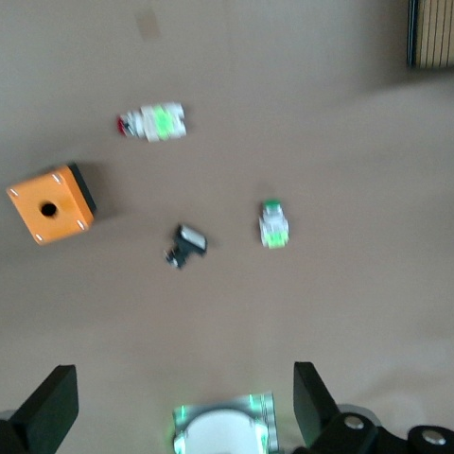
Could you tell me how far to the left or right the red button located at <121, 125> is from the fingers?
Left by 104 mm
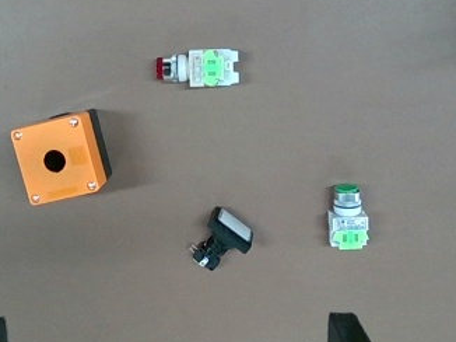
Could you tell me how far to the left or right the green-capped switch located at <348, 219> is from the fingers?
Right by 156 mm
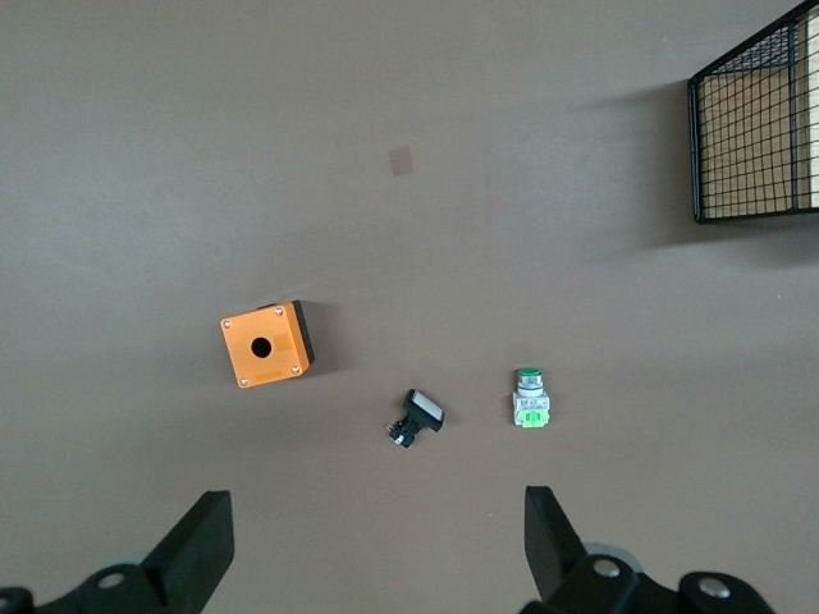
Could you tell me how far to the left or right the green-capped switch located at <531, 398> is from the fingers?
Right by 142 mm
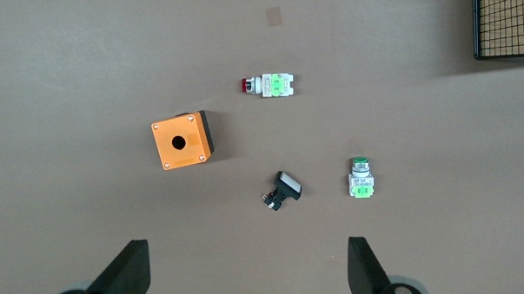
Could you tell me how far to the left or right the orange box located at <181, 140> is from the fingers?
Left by 133 mm
